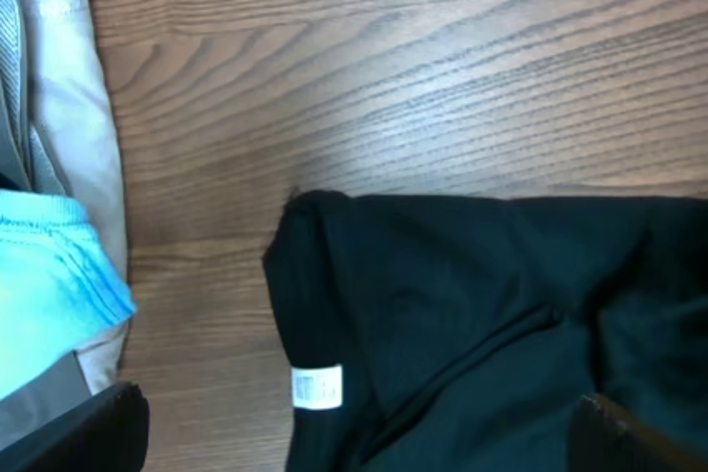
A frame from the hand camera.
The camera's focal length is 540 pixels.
The physical width of the white tag near (317, 384) comes out to 31 mm.
The distance from the camera to the white tag near (317, 384) is 342 mm.
The segment joining the dark fabric near (490, 309) and the white tag near (317, 384) has a length of 119 mm.
